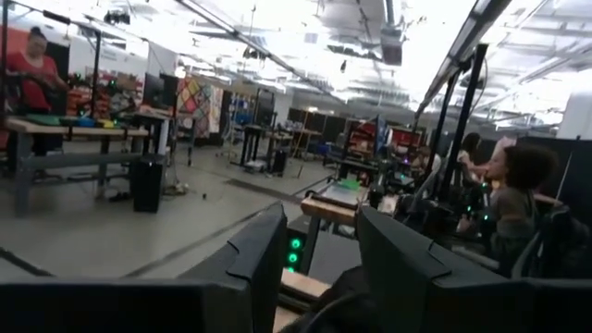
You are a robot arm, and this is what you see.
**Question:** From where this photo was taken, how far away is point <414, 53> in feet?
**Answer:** approximately 15.8 ft

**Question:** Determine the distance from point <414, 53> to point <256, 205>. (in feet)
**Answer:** approximately 11.5 ft

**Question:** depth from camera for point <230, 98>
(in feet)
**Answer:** approximately 20.4 ft

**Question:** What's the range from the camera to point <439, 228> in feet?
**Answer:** approximately 1.4 ft

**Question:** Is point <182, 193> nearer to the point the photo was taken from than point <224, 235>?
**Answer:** no

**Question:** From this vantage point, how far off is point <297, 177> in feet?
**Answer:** approximately 20.2 ft

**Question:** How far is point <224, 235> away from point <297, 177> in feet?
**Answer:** approximately 10.2 ft

